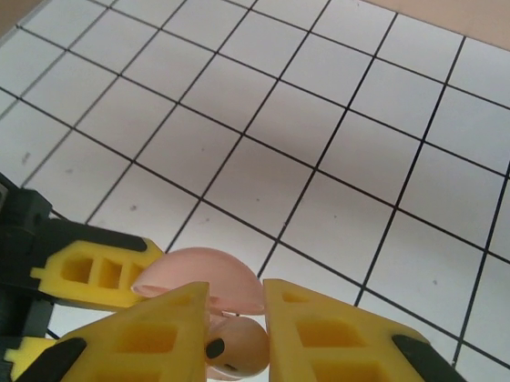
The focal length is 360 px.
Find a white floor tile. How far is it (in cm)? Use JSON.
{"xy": [259, 185], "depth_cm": 42.6}
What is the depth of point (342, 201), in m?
0.413
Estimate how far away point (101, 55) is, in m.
0.525
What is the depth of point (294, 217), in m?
0.408
